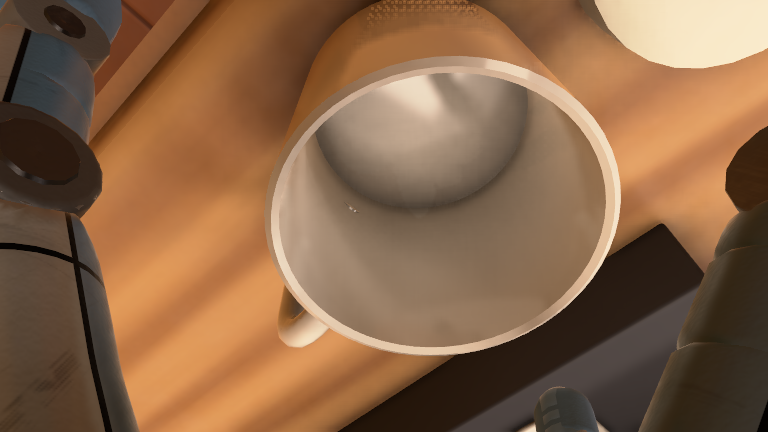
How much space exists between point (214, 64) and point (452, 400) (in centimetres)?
19.9

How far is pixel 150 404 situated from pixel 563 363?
0.775 ft

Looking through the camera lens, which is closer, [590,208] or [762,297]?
[762,297]

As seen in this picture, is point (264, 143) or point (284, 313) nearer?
point (284, 313)

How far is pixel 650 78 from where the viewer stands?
22.9 cm

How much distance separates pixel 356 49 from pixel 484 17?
2.00 inches

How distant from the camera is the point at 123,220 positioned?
0.261 metres

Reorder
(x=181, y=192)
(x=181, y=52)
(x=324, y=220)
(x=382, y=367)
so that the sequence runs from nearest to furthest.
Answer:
(x=324, y=220) → (x=181, y=52) → (x=181, y=192) → (x=382, y=367)

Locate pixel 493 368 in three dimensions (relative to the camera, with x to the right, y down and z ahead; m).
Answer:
(0.056, 0.077, 0.284)

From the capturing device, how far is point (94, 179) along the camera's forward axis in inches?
2.51

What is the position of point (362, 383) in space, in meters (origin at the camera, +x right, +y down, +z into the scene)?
(-0.012, 0.097, 0.324)

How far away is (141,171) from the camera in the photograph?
24.8cm

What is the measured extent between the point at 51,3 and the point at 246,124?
159 millimetres

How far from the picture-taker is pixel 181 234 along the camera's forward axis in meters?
0.266

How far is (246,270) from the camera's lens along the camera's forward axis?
0.278 m

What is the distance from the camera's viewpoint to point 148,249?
0.270 metres

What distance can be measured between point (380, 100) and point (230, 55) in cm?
6.2

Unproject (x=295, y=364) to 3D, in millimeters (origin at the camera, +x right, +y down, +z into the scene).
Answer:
(-50, 83, 315)

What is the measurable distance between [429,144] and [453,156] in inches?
0.47

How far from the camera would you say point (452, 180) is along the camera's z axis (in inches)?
9.70

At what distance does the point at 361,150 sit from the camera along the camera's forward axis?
0.238 meters

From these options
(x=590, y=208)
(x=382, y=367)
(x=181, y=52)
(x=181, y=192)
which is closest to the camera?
(x=590, y=208)

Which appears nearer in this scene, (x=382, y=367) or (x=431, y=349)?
(x=431, y=349)
